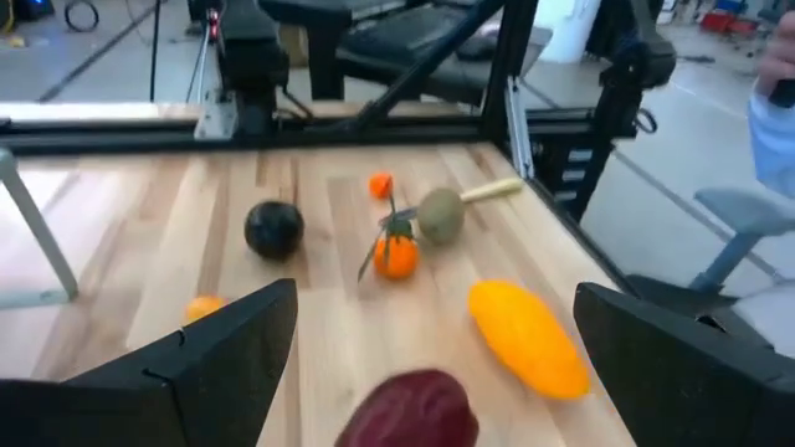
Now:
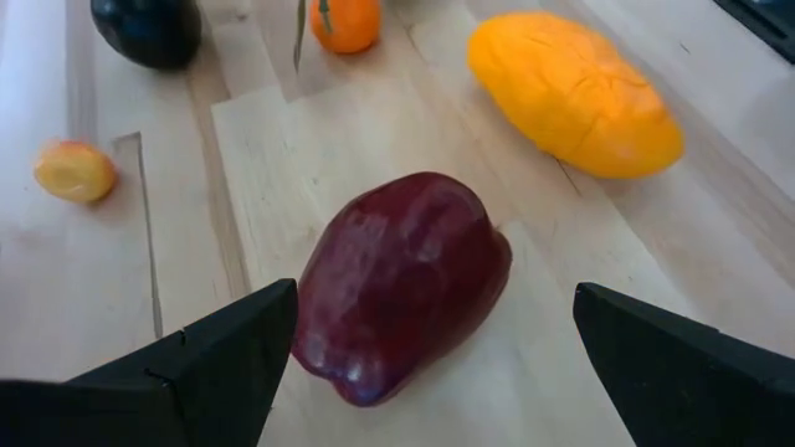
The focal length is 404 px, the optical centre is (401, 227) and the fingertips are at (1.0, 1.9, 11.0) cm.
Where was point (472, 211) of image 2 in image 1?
[460, 398]
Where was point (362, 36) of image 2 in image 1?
[404, 271]
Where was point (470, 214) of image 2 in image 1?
[459, 399]
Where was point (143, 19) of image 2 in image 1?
[272, 230]
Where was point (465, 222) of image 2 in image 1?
[455, 403]
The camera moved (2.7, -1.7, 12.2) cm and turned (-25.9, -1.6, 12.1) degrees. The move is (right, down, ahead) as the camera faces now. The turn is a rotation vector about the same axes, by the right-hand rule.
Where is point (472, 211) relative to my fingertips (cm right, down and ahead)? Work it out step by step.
Match in image 1: (460, 398)
Lens distortion: small
Corrected for the turn = (460, 398) rotated by (25.9, 1.6, -12.1) degrees = (481, 192)
Shift in y = 192 − 211 = -19 px
Pixels from centre = 192 − 227 = -35 px
Depth = (focal length × move down − pixels from centre × move ahead) / shift = (404 × (-1.7) − (-35) × 12.2) / (-19) = (-686.8 − (-427)) / (-19) = -259.8 / (-19) = 13.7 cm
Right of the camera = (x − centre x) × depth / focal length = (472 − 401) × 13.7 / 404 = 2.4 cm
Down from the camera = (y − centre y) × depth / focal length = (211 − 227) × 13.7 / 404 = -0.5 cm
From the fingertips = (right, down, depth) − fingertips = (2.4, -0.5, 13.7) − (1.0, 1.9, 11.0) = (1.4, -2.4, 2.7) cm
Between the fingers? no
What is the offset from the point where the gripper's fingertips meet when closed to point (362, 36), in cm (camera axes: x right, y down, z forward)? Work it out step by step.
Match in image 1: (404, 271)
Lens distortion: small
Corrected for the turn = (404, 271) rotated by (25.9, 1.6, -12.1) degrees = (405, 81)
Shift in y = 81 − 36 = 45 px
Pixels from centre = 81 − 227 = -146 px
Depth = (focal length × move down − pixels from centre × move ahead) / shift = (404 × (-1.7) − (-146) × 12.2) / 45 = (-686.8 − (-1781.2)) / 45 = 1094.4 / 45 = 24.3 cm
Right of the camera = (x − centre x) × depth / focal length = (362 − 401) × 24.3 / 404 = -2.3 cm
Down from the camera = (y − centre y) × depth / focal length = (36 − 227) × 24.3 / 404 = -11.5 cm
From the fingertips = (right, down, depth) − fingertips = (-2.3, -11.5, 24.3) − (1.0, 1.9, 11.0) = (-3.3, -13.4, 13.3) cm
Between the fingers? no
